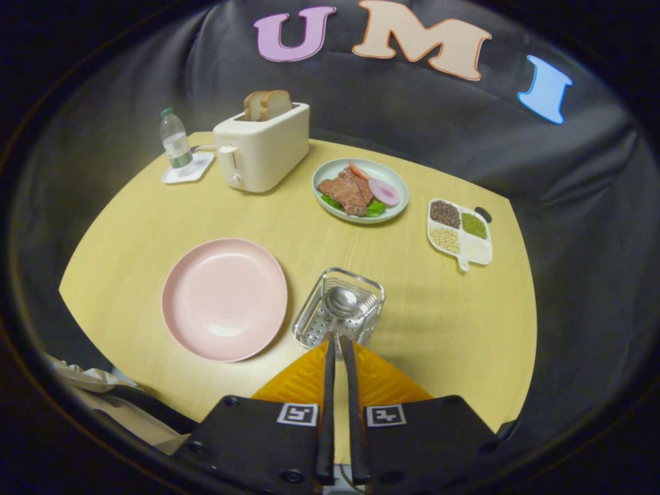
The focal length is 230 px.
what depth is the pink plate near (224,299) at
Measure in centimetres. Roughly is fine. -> approx. 31 cm
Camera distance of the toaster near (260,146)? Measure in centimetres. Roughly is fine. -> approx. 34 cm
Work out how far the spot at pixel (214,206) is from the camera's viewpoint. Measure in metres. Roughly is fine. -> approx. 0.42 m
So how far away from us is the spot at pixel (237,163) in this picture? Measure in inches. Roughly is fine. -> approx. 15 in
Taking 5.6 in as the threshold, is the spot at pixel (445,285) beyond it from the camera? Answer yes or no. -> yes
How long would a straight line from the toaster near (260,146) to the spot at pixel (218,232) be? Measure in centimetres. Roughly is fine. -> approx. 19 cm
